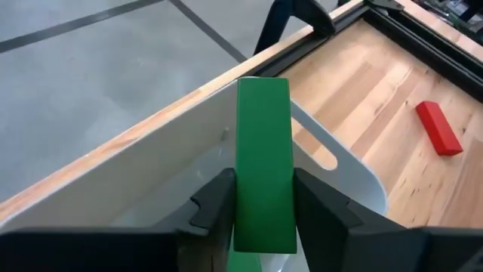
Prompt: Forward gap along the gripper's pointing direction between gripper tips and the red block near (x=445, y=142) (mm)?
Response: 186

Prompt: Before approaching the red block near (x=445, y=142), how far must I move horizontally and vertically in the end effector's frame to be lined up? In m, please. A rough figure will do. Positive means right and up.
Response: 0.24, -0.05

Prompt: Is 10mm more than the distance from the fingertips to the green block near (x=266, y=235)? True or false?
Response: false

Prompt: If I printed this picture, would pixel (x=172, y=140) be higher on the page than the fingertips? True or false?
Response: true

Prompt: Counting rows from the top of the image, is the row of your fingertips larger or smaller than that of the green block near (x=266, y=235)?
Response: smaller

